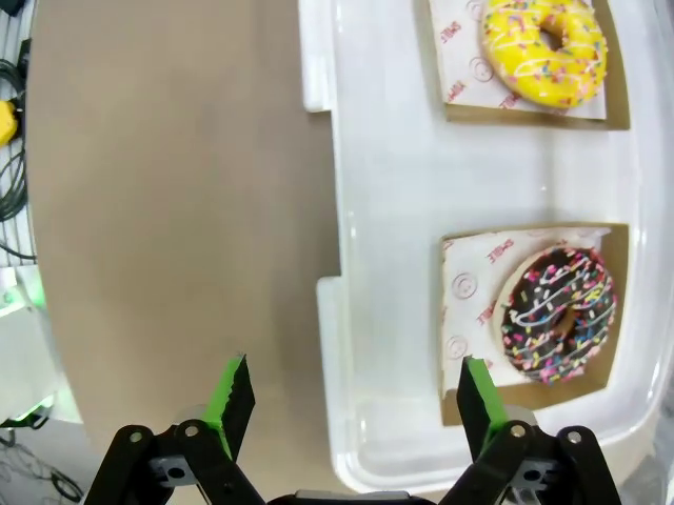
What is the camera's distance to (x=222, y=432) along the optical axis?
100mm

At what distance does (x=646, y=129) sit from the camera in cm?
22.1

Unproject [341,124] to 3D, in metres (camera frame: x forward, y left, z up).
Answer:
(0.222, -0.002, 0.083)

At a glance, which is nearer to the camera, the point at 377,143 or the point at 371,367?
the point at 377,143

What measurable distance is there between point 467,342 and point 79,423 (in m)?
0.538

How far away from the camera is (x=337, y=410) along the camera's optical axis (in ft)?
0.809

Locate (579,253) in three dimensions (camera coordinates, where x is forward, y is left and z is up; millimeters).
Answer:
(213, -156, 5)

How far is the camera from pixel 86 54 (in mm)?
217

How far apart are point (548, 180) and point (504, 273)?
0.072m

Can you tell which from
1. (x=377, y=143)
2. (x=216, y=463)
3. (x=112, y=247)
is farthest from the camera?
(x=112, y=247)

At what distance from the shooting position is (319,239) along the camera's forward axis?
248mm

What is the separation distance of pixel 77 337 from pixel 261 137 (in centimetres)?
22.6

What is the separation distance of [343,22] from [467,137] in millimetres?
109

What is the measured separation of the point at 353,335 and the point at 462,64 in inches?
7.59

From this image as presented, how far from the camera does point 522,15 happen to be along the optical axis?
0.181 metres

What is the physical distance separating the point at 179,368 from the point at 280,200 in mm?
152

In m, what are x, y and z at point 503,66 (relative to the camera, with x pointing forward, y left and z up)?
(0.195, -0.100, 0.117)

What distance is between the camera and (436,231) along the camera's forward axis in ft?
0.788

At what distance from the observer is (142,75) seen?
223 mm

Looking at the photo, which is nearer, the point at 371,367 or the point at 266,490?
the point at 371,367

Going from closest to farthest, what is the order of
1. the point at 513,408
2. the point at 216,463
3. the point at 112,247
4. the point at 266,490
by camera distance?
the point at 216,463 → the point at 513,408 → the point at 112,247 → the point at 266,490

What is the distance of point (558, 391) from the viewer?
9.52 inches

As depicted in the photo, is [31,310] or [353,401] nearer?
[353,401]
